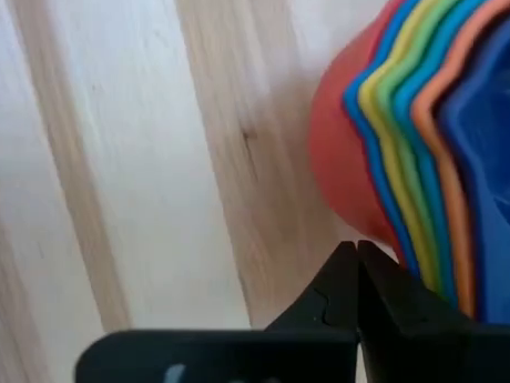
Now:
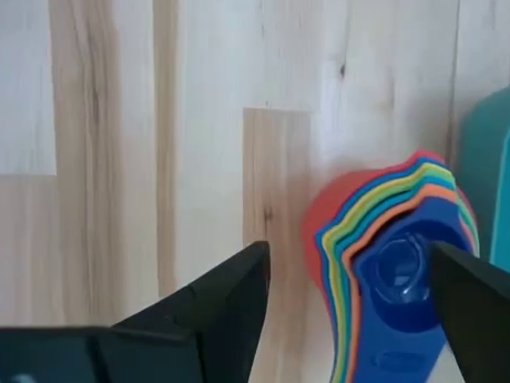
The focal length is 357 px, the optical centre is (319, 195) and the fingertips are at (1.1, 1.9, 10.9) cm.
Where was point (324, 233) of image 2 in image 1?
[362, 84]
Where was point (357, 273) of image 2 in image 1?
[453, 133]
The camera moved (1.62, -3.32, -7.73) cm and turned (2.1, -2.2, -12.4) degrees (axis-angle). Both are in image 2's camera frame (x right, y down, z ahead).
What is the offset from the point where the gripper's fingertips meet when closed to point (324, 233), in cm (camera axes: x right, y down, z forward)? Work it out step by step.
Match in image 1: (362, 84)
Lens distortion: small
Without the rotation = (362, 84) rotated by (-2.1, 2.2, 12.4) degrees = (397, 111)
Disparity in y = 111 - 233 = -122 px
Pixels from centre = 111 - 195 = -84 px
Depth = (focal length * move down - pixels from centre * move ahead) / disparity = (357 * (-3.32) - (-84) * (-7.73)) / (-122) = (-1185.24 - 649.32) / (-122) = -1834.56 / (-122) = 15.0 cm
Right of the camera = (x - centre x) * depth / focal length = (324 - 319) * 15.0 / 357 = 0.2 cm
Down from the camera = (y - centre y) * depth / focal length = (233 - 195) * 15.0 / 357 = 1.6 cm
Offset = (right, down, depth) - fingertips = (0.2, 1.6, 15.0) - (1.1, 1.9, 10.9) = (-0.9, -0.3, 4.1) cm
Is that point where the fingertips would close? no
